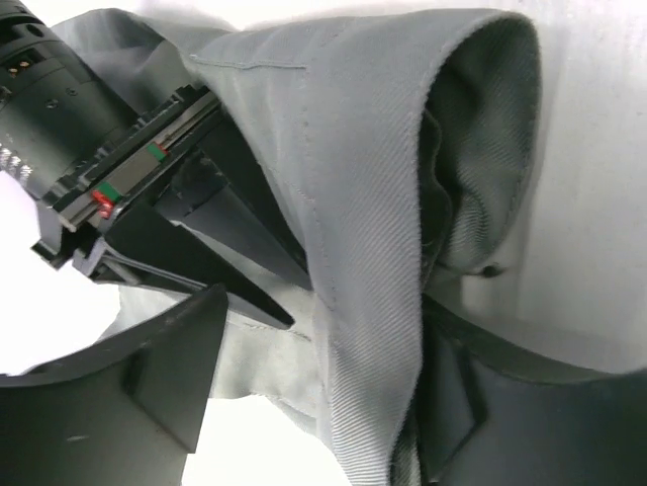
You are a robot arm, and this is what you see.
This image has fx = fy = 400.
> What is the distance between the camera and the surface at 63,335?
It's 0.577 m away.
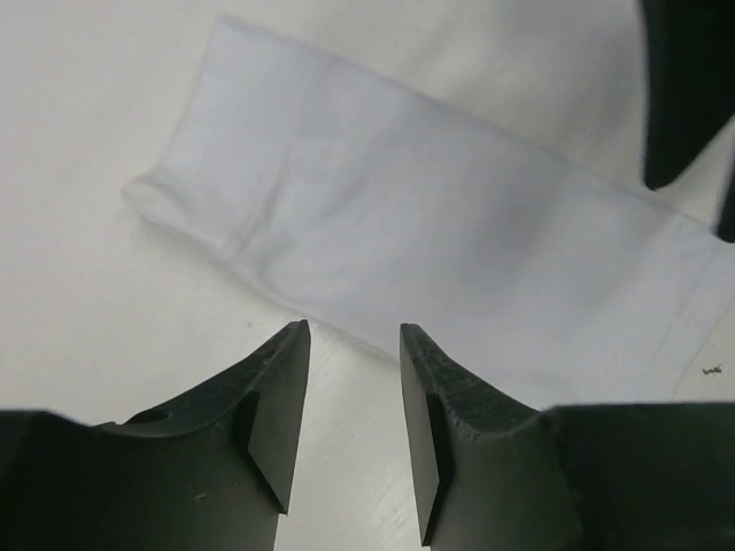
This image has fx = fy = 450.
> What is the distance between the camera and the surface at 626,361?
It's 0.288 m away.
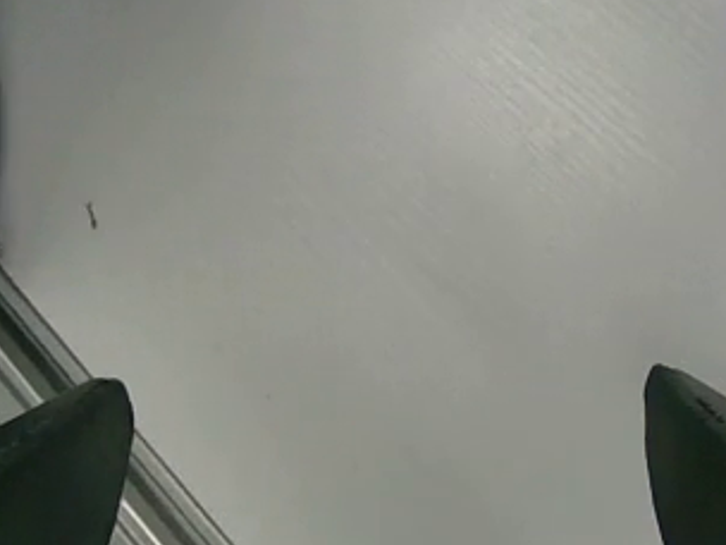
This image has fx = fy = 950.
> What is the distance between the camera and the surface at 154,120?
It's 0.377 m away.
